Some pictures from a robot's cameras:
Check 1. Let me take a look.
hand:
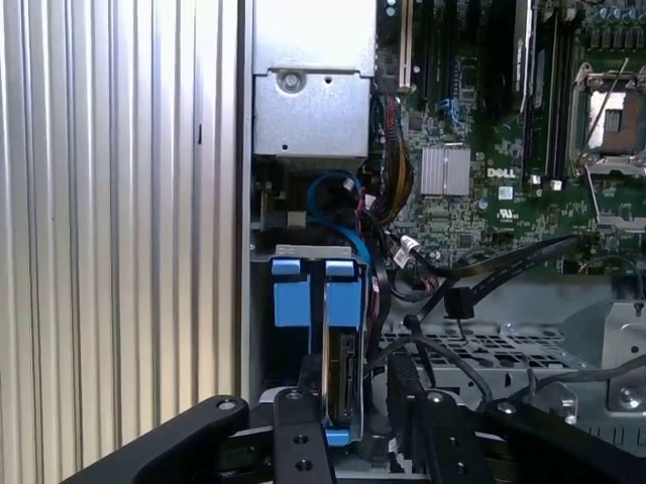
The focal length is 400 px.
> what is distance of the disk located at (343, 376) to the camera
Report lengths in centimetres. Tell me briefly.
Relative to the camera, the disk located at (343, 376) sits at a depth of 24.4cm.
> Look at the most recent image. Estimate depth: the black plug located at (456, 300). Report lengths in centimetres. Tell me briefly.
The z-distance from the camera to the black plug located at (456, 300) is 17.7cm.
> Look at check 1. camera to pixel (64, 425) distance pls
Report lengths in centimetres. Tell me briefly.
Measured from the camera, pixel (64, 425) is 39.3cm away.
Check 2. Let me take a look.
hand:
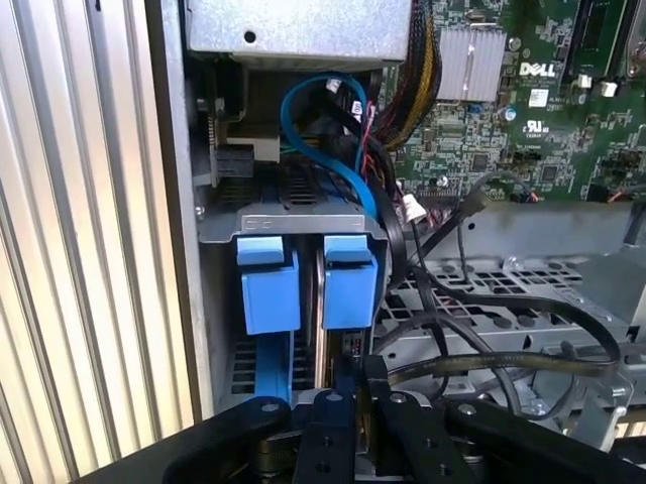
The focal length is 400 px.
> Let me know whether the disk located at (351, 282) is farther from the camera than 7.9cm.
Yes.
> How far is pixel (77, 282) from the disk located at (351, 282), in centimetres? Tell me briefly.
The Euclidean distance from pixel (77, 282) to the disk located at (351, 282) measures 24.3cm.
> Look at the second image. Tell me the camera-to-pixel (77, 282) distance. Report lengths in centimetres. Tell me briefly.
Measured from the camera, pixel (77, 282) is 29.6cm away.
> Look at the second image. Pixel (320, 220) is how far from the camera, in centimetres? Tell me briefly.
The camera is separated from pixel (320, 220) by 14.2cm.
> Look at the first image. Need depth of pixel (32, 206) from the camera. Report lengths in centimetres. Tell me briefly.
Pixel (32, 206) has a depth from the camera of 37.7cm.
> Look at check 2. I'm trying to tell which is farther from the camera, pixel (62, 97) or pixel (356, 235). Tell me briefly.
Of pixel (62, 97) and pixel (356, 235), the one with the larger depth is pixel (62, 97).
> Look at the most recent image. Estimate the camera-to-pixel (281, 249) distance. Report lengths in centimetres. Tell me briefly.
The depth of pixel (281, 249) is 14.1cm.
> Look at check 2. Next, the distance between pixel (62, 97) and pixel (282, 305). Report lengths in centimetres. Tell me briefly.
Straight-line distance, pixel (62, 97) to pixel (282, 305): 21.6cm.
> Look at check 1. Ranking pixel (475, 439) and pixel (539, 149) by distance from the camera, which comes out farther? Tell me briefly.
Out of pixel (475, 439) and pixel (539, 149), the one further from the camera is pixel (539, 149).
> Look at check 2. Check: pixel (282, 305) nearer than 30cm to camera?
Yes.
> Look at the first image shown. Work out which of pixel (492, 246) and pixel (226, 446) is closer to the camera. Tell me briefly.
Of pixel (492, 246) and pixel (226, 446), the camera is closer to pixel (226, 446).
